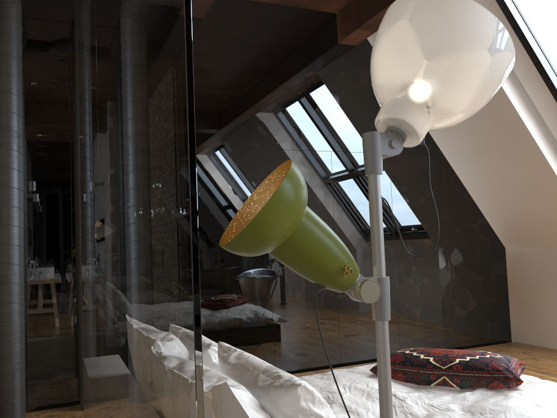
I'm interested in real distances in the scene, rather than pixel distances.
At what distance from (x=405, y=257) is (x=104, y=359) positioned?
3.91m

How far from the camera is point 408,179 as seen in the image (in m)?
5.35

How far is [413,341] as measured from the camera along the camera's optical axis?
17.1 feet

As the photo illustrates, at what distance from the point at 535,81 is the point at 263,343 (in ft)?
10.5

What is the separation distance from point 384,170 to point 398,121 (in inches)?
174

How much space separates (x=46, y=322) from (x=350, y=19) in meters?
3.69

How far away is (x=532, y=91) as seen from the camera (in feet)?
14.9

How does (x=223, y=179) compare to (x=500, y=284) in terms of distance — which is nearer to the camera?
(x=223, y=179)

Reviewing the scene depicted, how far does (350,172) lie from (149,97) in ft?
14.0

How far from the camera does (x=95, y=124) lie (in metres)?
2.11

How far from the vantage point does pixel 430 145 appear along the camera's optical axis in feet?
18.0

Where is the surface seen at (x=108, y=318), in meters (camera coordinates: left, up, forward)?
(0.55, -0.35, 1.70)

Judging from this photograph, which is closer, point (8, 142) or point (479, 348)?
point (8, 142)

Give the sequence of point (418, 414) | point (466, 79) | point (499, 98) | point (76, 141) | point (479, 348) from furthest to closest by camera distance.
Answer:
point (479, 348), point (499, 98), point (76, 141), point (418, 414), point (466, 79)

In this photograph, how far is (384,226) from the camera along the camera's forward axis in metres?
5.20

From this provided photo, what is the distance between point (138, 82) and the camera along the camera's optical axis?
41.3 inches

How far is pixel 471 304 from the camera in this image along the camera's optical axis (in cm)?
554

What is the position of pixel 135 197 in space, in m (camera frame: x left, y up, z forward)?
(0.30, 0.02, 1.11)

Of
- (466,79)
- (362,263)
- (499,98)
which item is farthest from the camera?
(362,263)

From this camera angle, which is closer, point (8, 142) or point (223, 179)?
point (8, 142)

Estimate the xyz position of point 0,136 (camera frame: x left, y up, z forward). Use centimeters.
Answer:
(195, 51, 370)

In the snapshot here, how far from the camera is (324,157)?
499cm

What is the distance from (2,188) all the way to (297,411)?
3086mm
